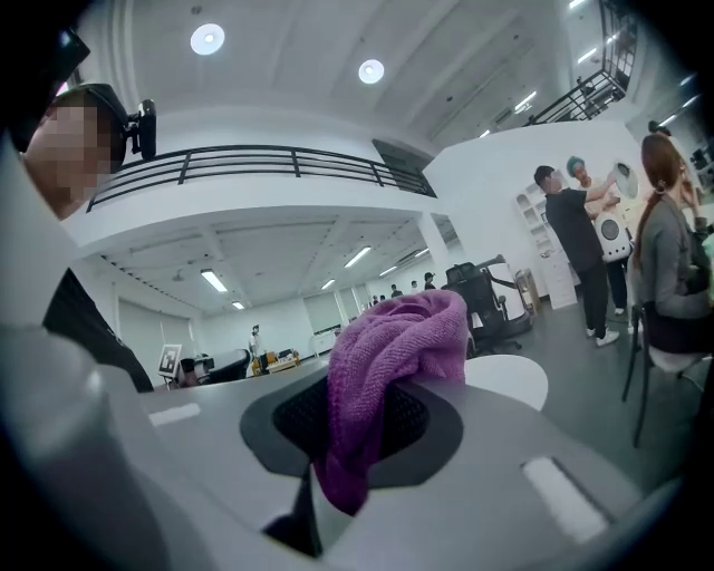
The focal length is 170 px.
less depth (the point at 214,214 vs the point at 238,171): point at 214,214
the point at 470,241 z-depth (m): 3.01
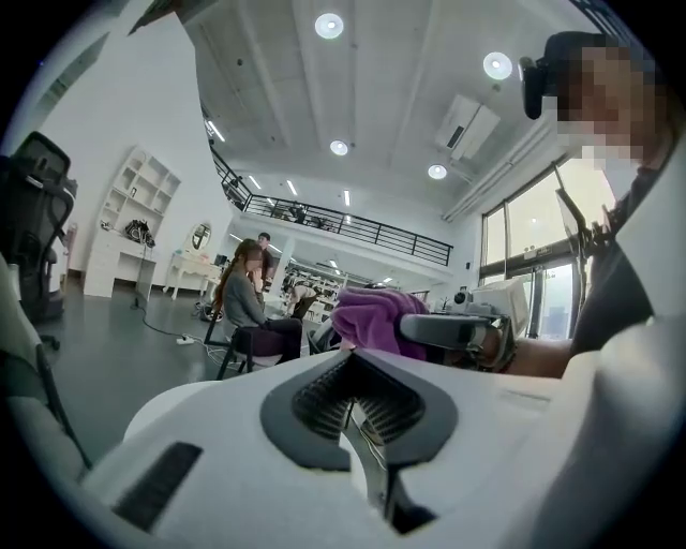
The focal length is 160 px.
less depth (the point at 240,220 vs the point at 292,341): point at 292,341
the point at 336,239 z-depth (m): 4.97
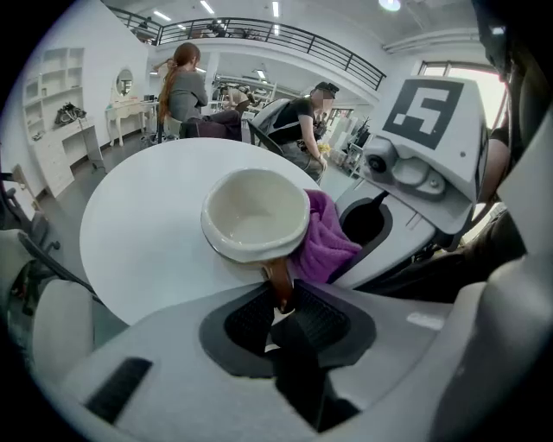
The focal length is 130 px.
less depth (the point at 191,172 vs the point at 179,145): point at 191,172
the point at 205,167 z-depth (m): 0.25
